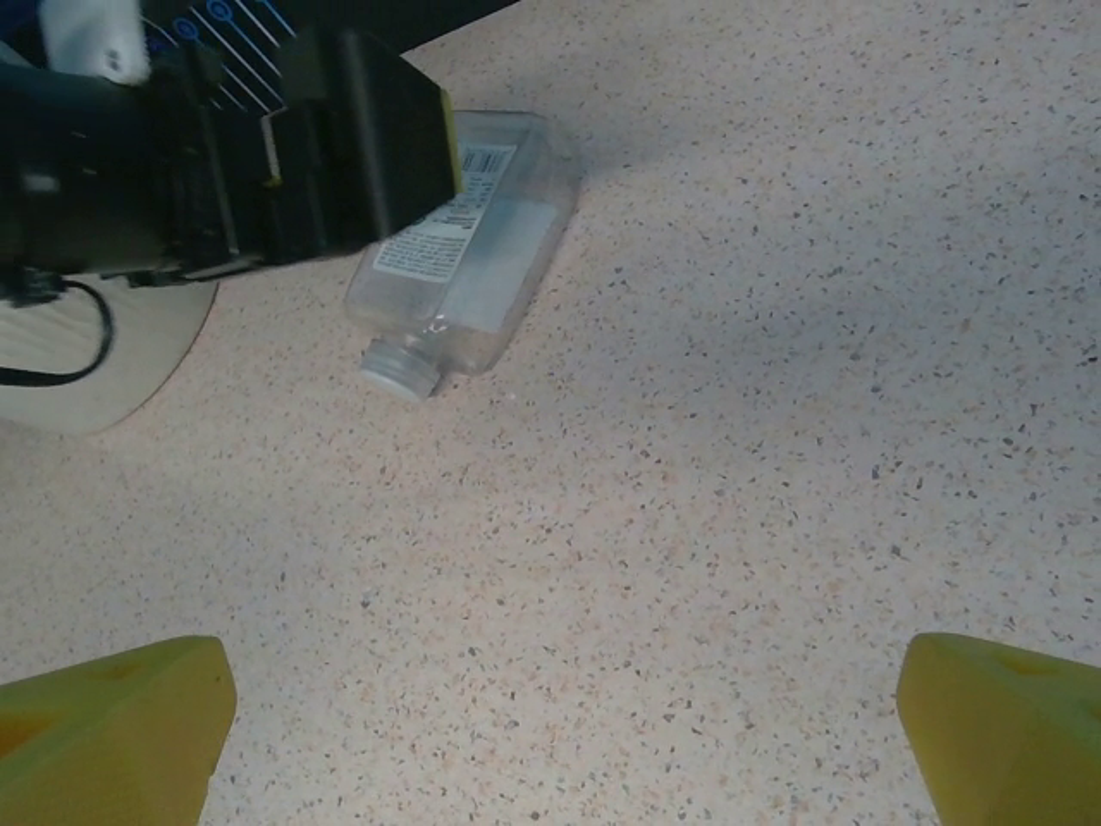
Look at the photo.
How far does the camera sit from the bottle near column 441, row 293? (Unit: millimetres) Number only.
334
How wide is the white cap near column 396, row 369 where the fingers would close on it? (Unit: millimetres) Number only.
25
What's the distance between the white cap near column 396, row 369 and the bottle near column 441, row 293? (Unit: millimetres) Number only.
46
